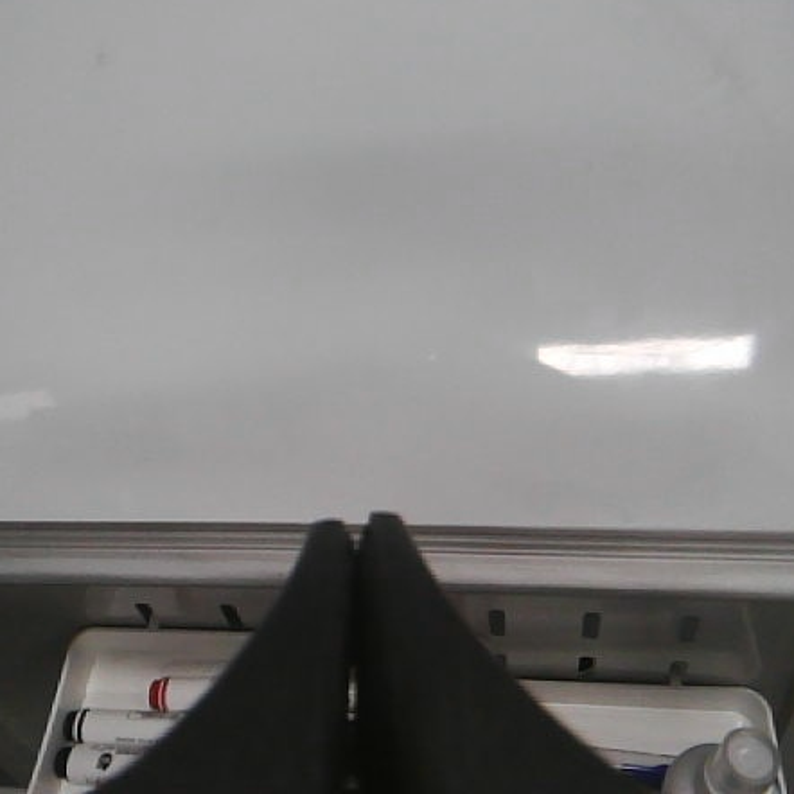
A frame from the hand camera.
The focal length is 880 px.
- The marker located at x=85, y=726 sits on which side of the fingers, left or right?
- My answer: left.
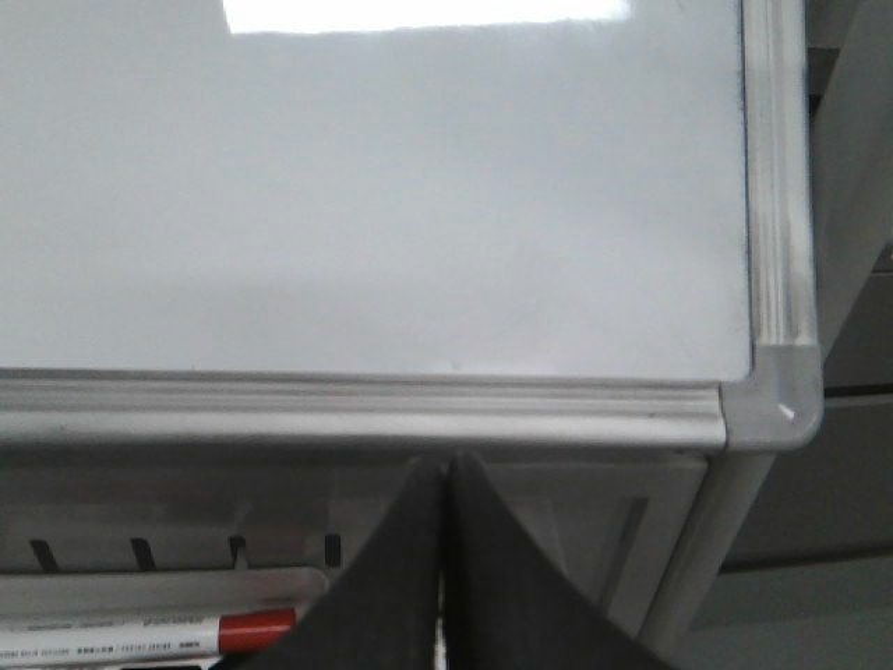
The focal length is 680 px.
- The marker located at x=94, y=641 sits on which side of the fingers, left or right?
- My answer: left.
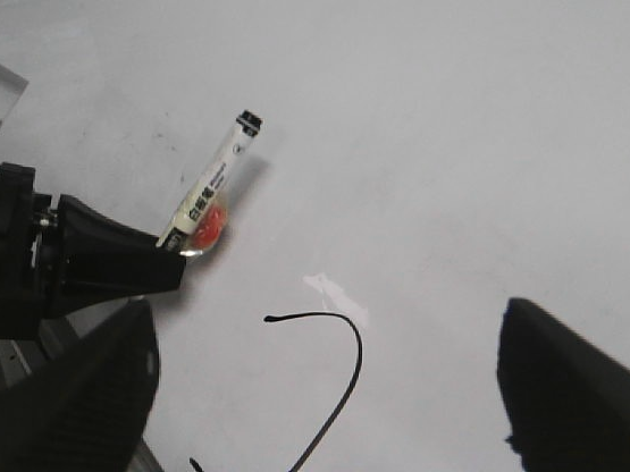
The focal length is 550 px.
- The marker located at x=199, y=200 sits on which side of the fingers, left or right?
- My answer: left.
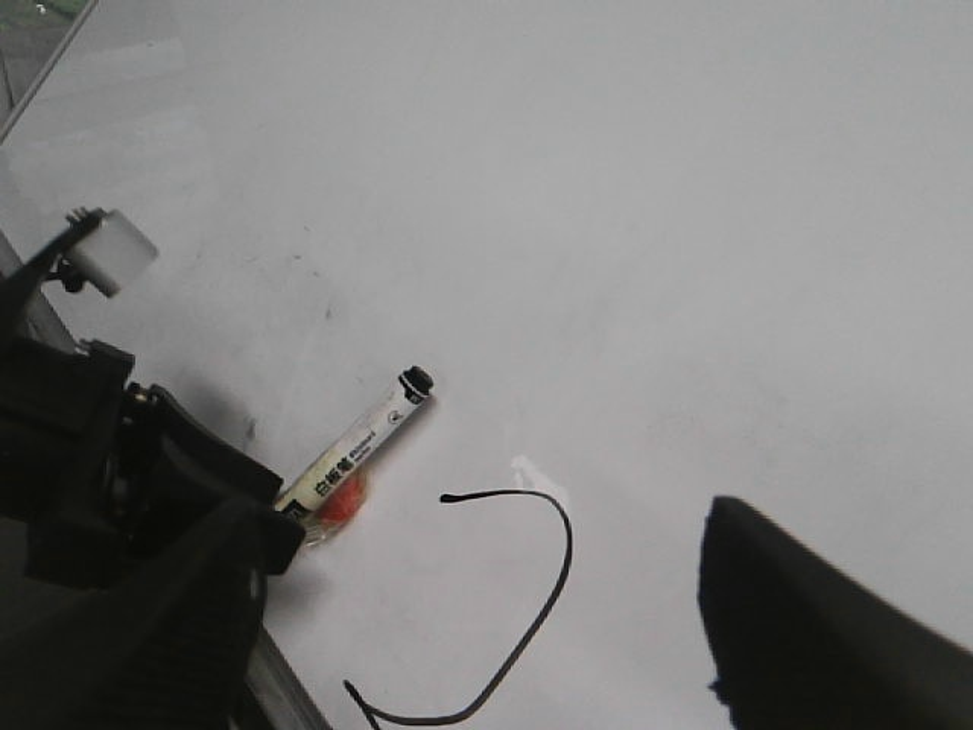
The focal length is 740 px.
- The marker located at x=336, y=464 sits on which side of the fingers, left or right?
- My answer: left.
